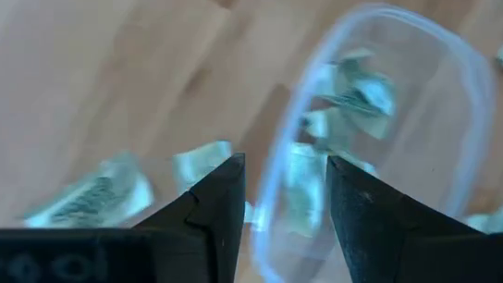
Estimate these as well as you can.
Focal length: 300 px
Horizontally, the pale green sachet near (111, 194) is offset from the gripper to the left.
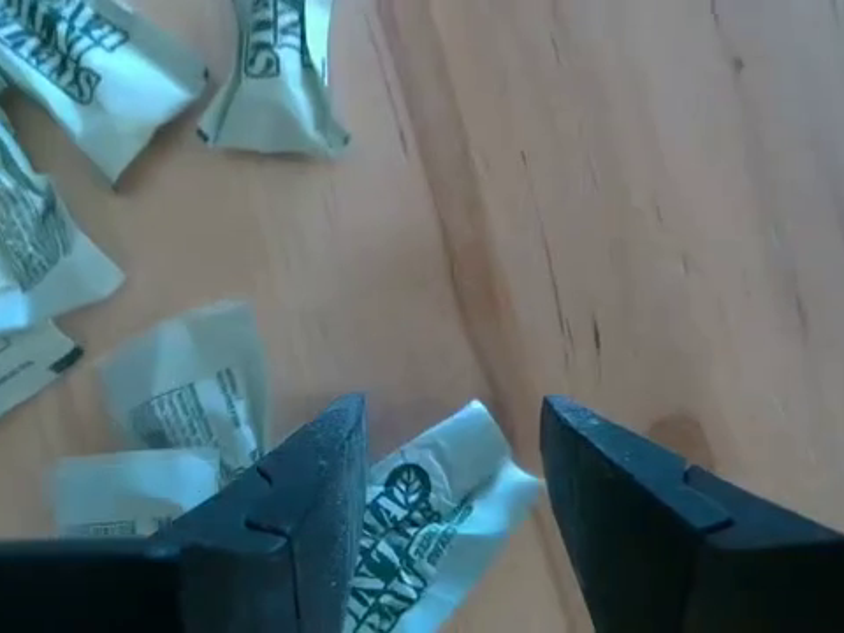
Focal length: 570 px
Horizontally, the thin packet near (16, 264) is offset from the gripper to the left.
